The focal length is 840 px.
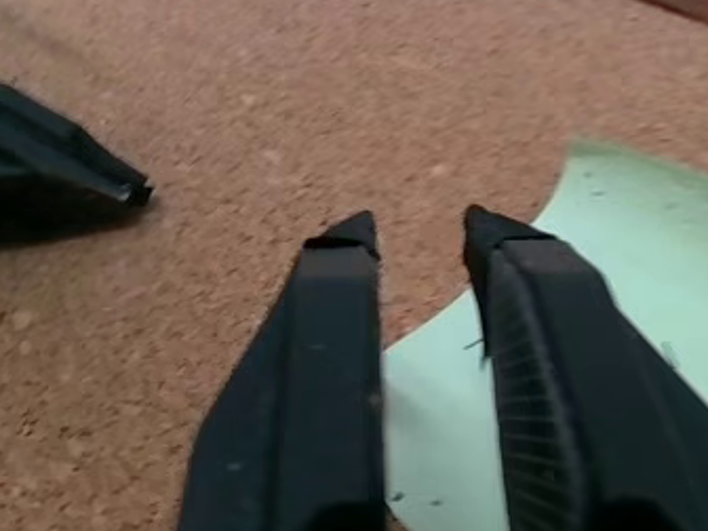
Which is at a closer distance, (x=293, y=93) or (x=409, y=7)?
(x=293, y=93)

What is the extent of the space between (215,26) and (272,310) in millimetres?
164

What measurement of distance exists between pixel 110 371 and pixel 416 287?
2.10 inches

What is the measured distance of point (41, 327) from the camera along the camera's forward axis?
0.144 metres

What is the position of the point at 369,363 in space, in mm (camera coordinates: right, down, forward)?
(1, 8, 70)

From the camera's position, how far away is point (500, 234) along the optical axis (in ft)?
0.308

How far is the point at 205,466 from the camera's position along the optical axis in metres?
0.064

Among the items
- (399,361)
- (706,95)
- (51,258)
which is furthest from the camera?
(706,95)

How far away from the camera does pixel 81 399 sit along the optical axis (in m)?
0.133

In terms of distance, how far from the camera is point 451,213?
162 millimetres

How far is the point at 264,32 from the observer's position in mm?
220

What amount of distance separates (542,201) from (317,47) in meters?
0.081

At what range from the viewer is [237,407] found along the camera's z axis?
0.069 m

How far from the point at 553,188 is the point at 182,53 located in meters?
0.106

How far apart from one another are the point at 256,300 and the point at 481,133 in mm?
66

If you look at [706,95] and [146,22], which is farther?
[146,22]

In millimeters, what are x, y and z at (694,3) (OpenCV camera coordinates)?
(92, -71, 218)

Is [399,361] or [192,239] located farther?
[192,239]

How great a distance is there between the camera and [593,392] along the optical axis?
67 millimetres

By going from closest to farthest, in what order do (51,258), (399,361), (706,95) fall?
(399,361), (51,258), (706,95)

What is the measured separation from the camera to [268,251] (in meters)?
0.156

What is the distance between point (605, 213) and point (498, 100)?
0.055m

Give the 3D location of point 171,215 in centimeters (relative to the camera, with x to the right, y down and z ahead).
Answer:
(-3.7, -1.0, 16.5)
